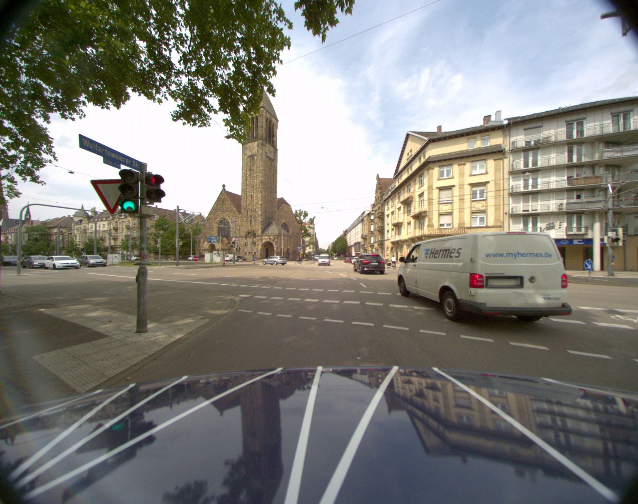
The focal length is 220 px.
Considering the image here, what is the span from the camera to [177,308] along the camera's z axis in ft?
22.6

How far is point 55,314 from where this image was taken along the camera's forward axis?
5938mm

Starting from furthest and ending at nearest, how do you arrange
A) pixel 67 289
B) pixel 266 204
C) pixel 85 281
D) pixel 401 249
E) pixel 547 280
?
1. pixel 266 204
2. pixel 401 249
3. pixel 85 281
4. pixel 67 289
5. pixel 547 280

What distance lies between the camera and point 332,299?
8.92 metres

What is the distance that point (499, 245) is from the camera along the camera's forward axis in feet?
13.1

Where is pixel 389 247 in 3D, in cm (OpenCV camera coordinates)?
(1613, -160, 5210)

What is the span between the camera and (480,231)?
98.3ft

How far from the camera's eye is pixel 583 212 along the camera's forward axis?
83.8ft

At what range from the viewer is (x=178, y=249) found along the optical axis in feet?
209

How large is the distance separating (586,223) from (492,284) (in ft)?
119

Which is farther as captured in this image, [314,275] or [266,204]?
[266,204]

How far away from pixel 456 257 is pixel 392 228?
1856 inches

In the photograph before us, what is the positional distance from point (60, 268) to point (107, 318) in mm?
27711

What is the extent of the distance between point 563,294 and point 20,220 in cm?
3009

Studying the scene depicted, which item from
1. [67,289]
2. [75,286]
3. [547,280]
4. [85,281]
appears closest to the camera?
[547,280]

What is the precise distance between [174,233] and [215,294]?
67.9 meters

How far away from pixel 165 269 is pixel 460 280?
2638 centimetres

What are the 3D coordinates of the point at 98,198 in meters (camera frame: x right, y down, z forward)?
(-4.29, -1.07, 4.33)

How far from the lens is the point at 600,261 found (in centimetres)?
2840

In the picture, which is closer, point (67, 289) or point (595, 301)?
point (595, 301)

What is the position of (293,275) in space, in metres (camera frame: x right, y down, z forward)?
(-2.13, 1.62, 17.80)

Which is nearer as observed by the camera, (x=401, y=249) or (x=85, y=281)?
(x=85, y=281)

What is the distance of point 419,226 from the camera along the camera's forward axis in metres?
36.2
